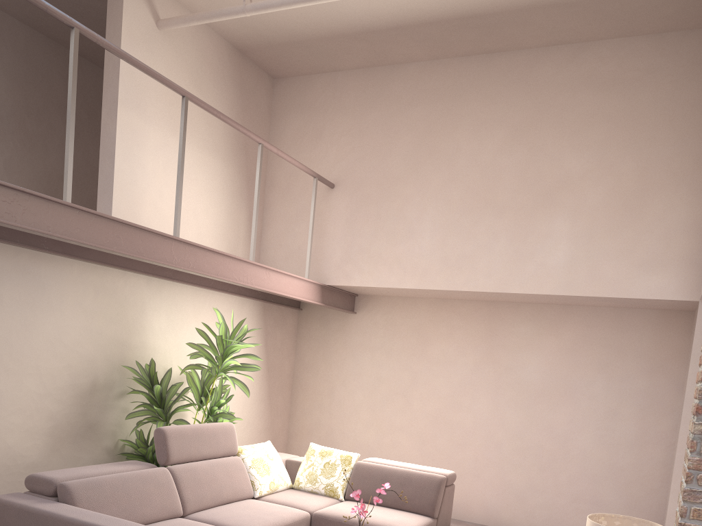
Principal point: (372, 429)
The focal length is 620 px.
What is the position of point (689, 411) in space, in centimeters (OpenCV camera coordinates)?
(244, -14, 479)

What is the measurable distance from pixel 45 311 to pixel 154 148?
68.1 inches

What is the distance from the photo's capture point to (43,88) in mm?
5900

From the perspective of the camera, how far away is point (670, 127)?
15.8 feet

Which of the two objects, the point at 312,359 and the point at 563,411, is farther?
the point at 312,359

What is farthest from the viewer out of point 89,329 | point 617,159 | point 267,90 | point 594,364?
point 267,90

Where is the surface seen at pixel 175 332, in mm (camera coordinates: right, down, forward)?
(-1702, -834, 5370)

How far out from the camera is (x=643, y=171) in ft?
16.1

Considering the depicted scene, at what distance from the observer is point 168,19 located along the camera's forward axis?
4.82 metres

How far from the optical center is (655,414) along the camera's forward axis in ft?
18.3

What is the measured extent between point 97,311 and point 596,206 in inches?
158

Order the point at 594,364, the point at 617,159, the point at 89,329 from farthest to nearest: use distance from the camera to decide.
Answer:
the point at 594,364
the point at 617,159
the point at 89,329

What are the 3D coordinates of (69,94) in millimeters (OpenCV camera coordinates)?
(-1671, -1847, 3433)

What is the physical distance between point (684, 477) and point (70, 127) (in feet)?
12.1

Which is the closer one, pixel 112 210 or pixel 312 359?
pixel 112 210

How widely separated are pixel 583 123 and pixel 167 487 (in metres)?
4.32

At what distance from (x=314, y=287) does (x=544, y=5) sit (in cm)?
291

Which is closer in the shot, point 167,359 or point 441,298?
point 167,359

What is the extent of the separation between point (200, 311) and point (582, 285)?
10.9 ft

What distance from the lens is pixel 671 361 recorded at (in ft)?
18.1

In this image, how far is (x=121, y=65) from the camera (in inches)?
183

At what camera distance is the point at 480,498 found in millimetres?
6303

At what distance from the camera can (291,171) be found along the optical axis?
6248 millimetres
